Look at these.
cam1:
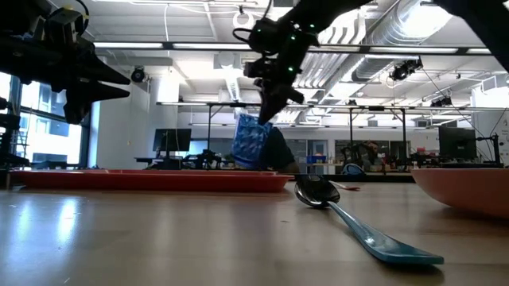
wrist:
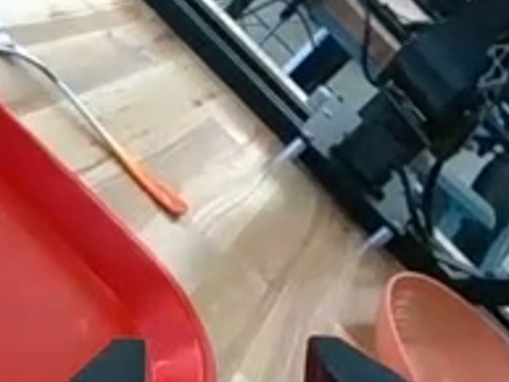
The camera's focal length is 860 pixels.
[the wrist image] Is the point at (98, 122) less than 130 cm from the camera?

Yes.

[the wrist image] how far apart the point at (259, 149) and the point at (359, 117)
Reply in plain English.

Just about 13.0 cm.

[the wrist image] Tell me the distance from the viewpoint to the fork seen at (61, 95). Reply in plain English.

Around 51.6 cm.

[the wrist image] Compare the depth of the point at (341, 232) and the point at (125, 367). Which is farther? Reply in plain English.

My answer is the point at (341, 232).

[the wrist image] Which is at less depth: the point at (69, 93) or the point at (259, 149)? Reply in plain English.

That would be the point at (69, 93).

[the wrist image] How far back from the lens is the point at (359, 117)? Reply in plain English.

80.2 cm.

